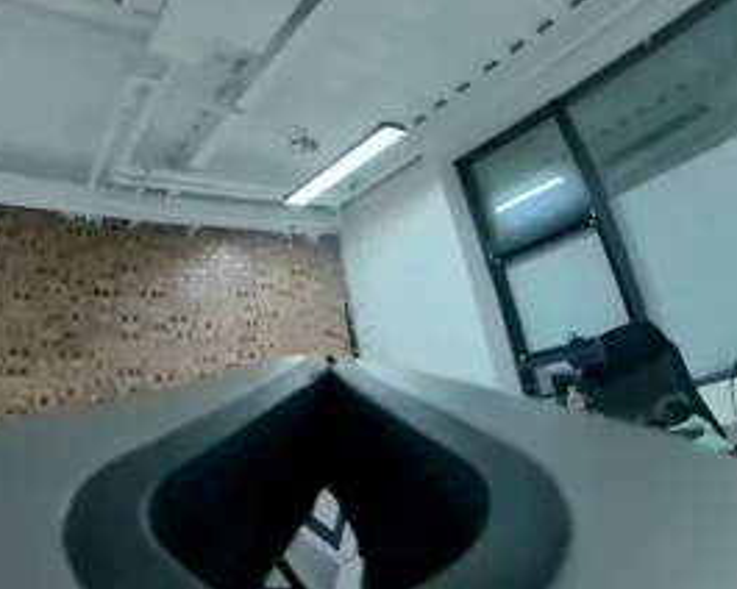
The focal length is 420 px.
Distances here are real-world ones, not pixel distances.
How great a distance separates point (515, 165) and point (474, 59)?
3.034ft

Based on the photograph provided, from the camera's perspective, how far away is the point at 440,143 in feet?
10.343

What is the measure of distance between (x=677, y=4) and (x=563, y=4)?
2.639 ft

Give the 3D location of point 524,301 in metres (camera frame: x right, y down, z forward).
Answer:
(1.149, 0.086, 3.141)

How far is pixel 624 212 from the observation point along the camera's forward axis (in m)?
2.583

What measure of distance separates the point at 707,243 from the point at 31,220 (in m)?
4.391

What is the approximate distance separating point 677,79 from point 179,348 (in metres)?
3.861

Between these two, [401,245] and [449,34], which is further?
[401,245]

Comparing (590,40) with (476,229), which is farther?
(476,229)

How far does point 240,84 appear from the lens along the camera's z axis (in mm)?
2168

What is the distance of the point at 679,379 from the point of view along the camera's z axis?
1672mm

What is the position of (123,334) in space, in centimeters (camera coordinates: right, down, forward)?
(-163.7, 35.5, 270.1)

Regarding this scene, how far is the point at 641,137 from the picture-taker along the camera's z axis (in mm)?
2428

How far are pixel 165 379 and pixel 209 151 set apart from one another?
1614mm

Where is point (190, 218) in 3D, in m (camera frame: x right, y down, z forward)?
(-1.405, -0.547, 3.130)

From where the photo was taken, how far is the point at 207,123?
8.367 feet

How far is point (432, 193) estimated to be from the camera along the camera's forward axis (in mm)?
3217

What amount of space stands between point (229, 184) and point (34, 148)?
1.524 metres

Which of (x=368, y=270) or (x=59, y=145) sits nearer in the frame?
(x=59, y=145)

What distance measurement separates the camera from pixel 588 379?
66.74 inches

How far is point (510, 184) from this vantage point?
3.149m
